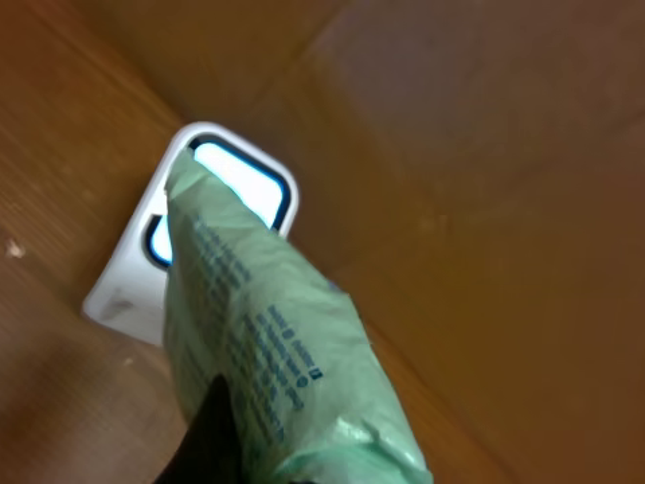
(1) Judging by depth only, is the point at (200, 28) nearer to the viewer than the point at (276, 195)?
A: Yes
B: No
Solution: B
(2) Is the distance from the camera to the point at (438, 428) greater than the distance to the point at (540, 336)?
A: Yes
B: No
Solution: A
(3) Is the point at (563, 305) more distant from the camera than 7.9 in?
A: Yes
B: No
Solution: A
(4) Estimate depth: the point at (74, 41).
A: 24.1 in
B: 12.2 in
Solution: B
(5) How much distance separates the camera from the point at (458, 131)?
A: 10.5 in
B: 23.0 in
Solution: A
